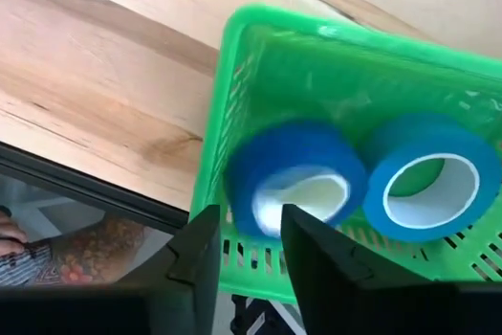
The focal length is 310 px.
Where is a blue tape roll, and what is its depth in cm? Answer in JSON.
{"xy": [423, 216], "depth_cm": 17.0}
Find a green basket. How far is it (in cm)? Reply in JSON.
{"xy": [310, 67], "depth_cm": 15.1}
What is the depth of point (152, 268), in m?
0.064
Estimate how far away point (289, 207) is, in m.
0.103
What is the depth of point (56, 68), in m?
0.160
